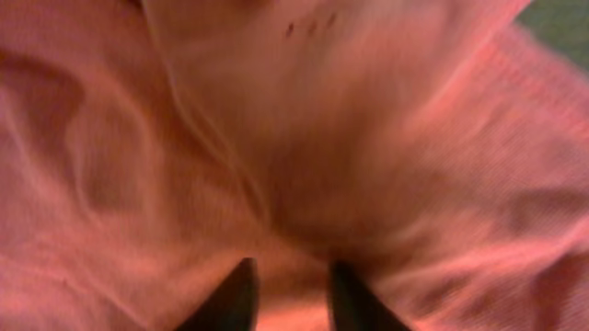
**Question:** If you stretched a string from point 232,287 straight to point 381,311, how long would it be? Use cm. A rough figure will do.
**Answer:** 3 centimetres

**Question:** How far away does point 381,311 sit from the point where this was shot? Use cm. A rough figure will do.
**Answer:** 6 centimetres

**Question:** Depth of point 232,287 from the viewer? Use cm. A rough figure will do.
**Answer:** 7 centimetres

